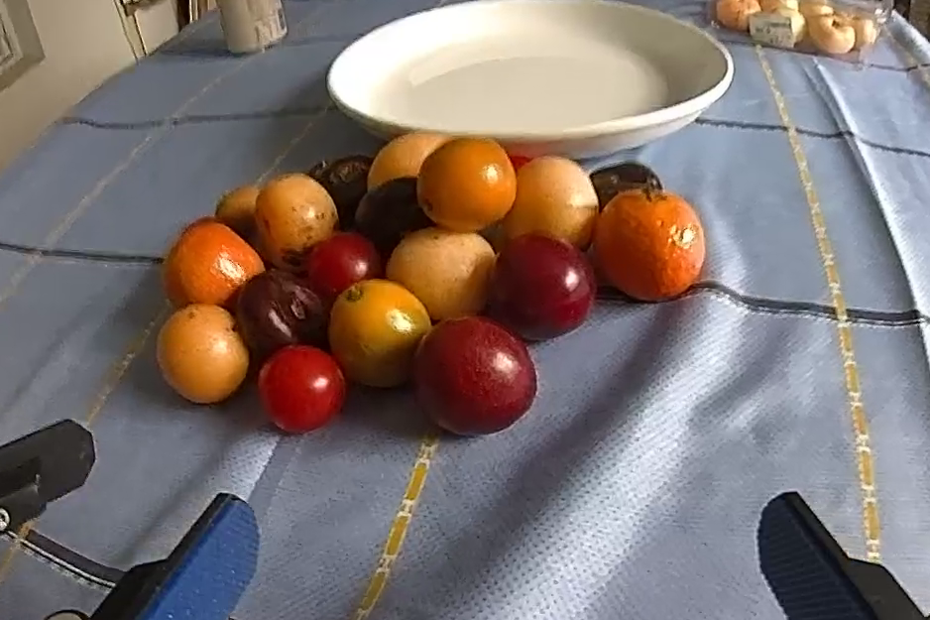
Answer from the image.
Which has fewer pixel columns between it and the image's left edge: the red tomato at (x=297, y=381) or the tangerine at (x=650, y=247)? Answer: the red tomato
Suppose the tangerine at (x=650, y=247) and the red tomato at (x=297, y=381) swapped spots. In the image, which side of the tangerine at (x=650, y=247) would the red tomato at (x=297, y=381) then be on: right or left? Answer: right
